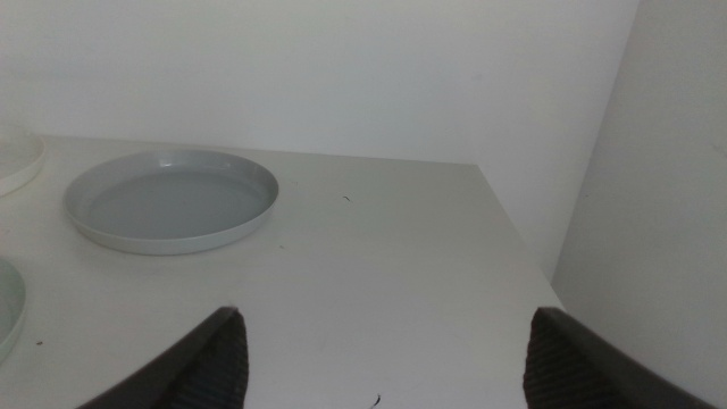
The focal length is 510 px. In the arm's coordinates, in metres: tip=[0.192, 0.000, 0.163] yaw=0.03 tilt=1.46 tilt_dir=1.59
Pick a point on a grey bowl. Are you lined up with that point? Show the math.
Grey bowl: at (170, 203)
Going straight down, the gripper lands: below the image
Error right in the image ~ -0.180 m
Error up in the image ~ 0.351 m
Image right, in the arm's axes = (cos(yaw), sin(yaw)) = (cos(0.03), sin(0.03)) = (1.000, 0.030)
Image up, in the arm's axes = (-sin(yaw), cos(yaw)) = (-0.030, 1.000)
Move = error right * image right + error up * image up = -0.180 * (1.000, 0.030) + 0.351 * (-0.030, 1.000) = (-0.191, 0.346) m
New position = tip + move = (0.192, 0.000) + (-0.191, 0.346) = (0.001, 0.346) m
Distance to move = sqrt((-0.191)**2 + 0.346**2) = 0.395 m
Lined up (within 0.02 m)? 0.395 >= 0.02, so no
